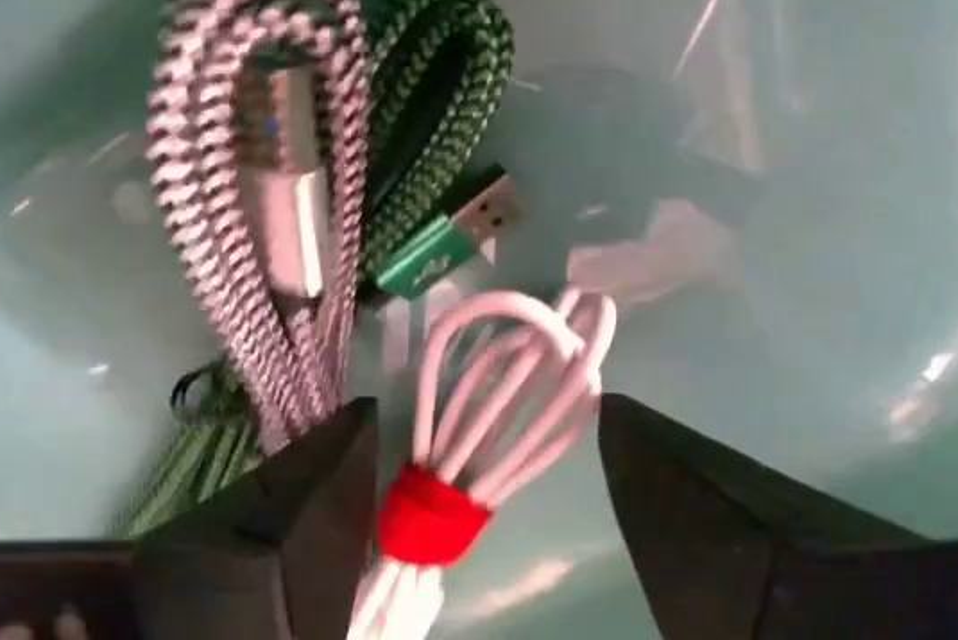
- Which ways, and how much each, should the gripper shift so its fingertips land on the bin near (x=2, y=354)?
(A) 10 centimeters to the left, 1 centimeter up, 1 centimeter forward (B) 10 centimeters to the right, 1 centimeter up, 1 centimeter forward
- (A) 10 centimeters to the left, 1 centimeter up, 1 centimeter forward
